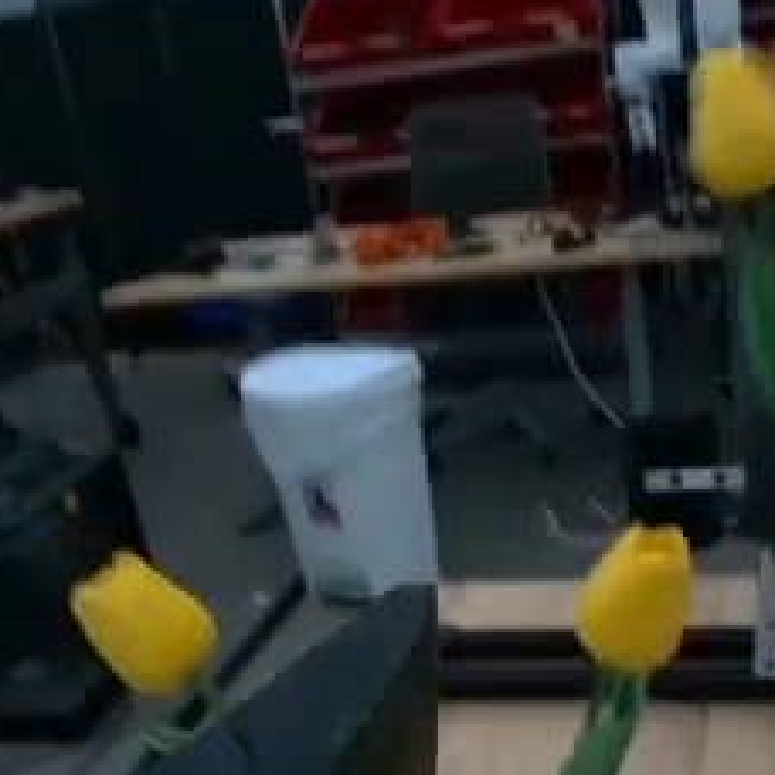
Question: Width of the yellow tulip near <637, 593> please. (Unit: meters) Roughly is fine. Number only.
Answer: 0.03

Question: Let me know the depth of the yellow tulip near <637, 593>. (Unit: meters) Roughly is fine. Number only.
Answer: 0.32

